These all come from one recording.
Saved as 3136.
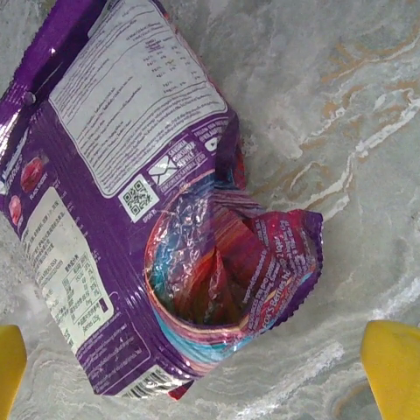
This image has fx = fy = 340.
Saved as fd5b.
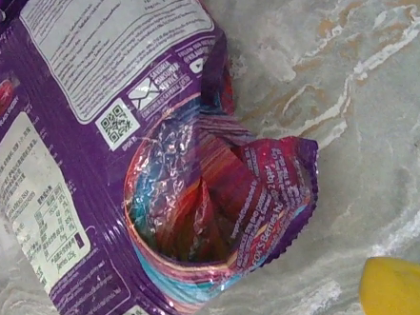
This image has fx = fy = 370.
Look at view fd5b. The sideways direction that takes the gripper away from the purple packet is right.
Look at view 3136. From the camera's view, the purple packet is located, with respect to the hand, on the left.
